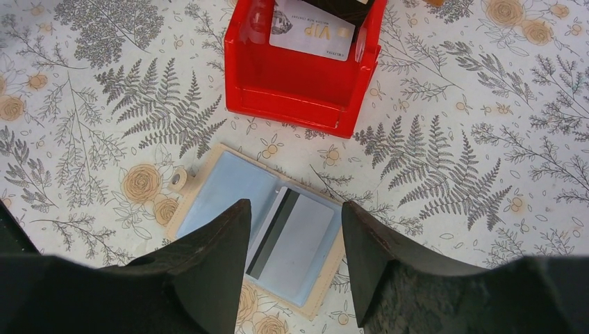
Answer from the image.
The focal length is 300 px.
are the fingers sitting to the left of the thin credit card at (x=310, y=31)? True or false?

True.

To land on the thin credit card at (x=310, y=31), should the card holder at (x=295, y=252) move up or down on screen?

Up.

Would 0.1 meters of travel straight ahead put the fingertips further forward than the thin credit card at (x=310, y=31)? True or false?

False.

